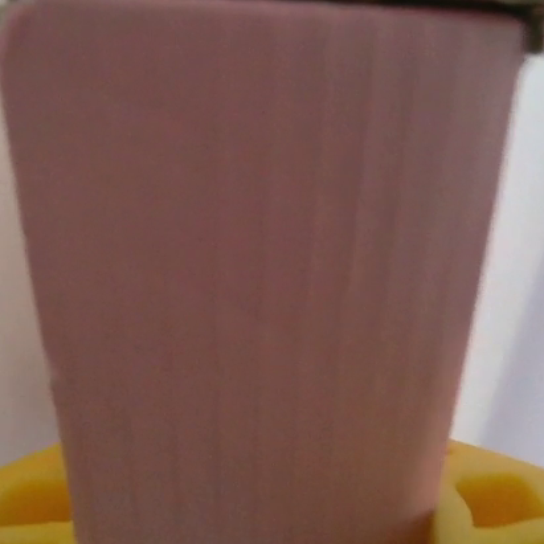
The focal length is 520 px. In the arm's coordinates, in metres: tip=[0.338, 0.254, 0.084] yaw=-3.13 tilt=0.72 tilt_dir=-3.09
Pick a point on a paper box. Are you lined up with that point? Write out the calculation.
Paper box: at (262, 275)
Going straight down, the gripper lands at: (91, 304)
Error right in the image ≈ -0.017 m, ignoring height (the point only appears right of the landing spot because of the viewpoint)
Error up in the image ≈ 0.049 m
Image right, in the arm's axes = (cos(yaw), sin(yaw)) = (cos(-3.13), sin(-3.13)) = (-1.000, -0.012)
Image up, in the arm's axes = (-sin(yaw), cos(yaw)) = (0.012, -1.000)
Move = error right * image right + error up * image up = -0.017 * (-1.000, -0.012) + 0.049 * (0.012, -1.000) = (0.018, -0.049) m
New position = tip + move = (0.338, 0.254) + (0.018, -0.049) = (0.356, 0.205) m
Length of the move = sqrt(0.018^2 + (-0.049)^2) = 0.052 m
Lined up (within 0.02 m)? 0.052 >= 0.02, so no
